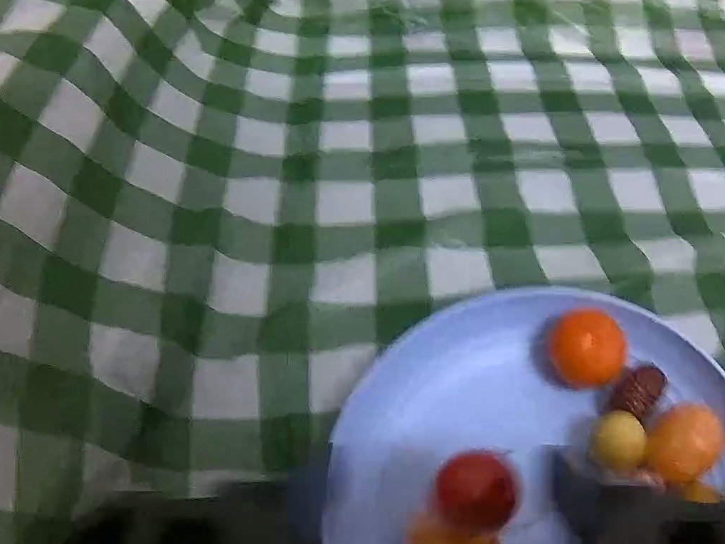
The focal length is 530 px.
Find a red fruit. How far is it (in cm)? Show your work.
Location: (477, 490)
Edges: (433, 485), (518, 495)
Span in pixels = √((518 − 433)² + (495 − 485)²) = 86 px
Physical span ≈ 3.1 cm
Depth = focal length × physical span / span in pixels = 530 × 3.1 / 86 = 19.1 cm
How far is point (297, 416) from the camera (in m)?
0.234
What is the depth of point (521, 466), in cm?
22.5
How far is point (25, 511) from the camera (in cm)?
12.7
